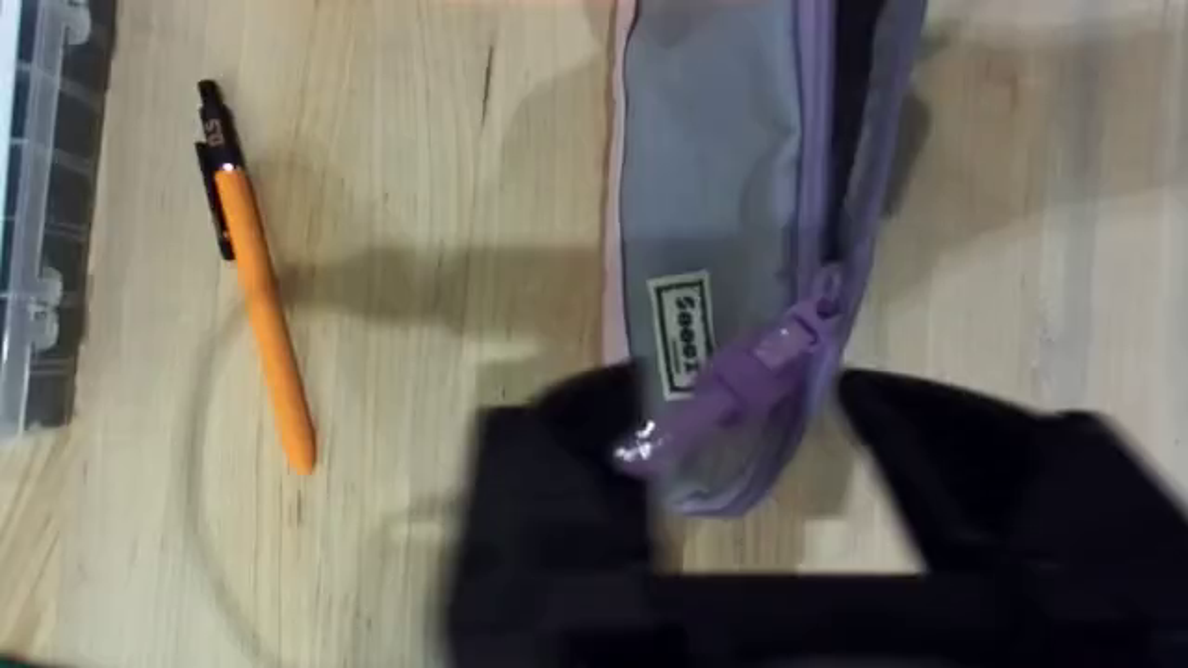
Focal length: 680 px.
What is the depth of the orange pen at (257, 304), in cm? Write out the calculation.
Physical size ≈ 14.5 cm
Edges: (202, 83), (300, 472)
Size in pixels = √((300 - 202)² + (472 - 83)²) = 401 px
Distance from the camera = focal length · physical size / size in pixels = 680 · 14.5 / 401 = 24.6 cm
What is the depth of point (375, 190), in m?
0.255
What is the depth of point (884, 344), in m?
0.269
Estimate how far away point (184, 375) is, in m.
0.250
